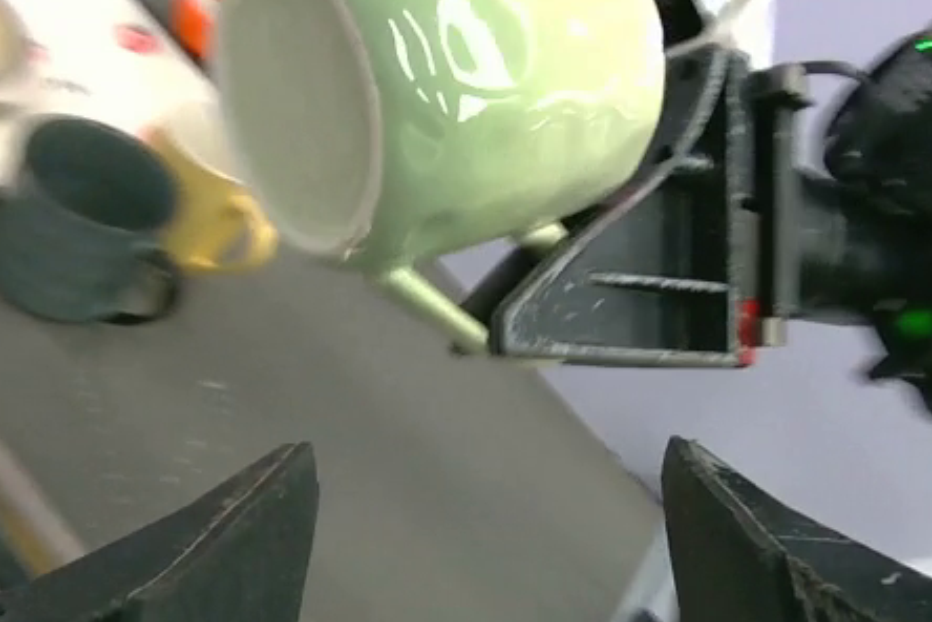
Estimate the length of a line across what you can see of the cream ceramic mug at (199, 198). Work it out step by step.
Actual span ≈ 10.3 cm
Edge pixels: (163, 119), (233, 269)
Span in the image = √((233 - 163)² + (269 - 119)²) = 166 px
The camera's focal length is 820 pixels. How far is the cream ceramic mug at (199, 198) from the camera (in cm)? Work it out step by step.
Distance from the camera = focal length × actual span / span in the image = 820 × 10.3 / 166 = 50.9 cm
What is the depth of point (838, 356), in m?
0.728
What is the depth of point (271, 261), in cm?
64.8
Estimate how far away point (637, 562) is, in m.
0.706
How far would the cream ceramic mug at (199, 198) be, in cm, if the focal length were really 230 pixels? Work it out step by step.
Distance from the camera = focal length × actual span / span in the image = 230 × 10.3 / 166 = 14.3 cm
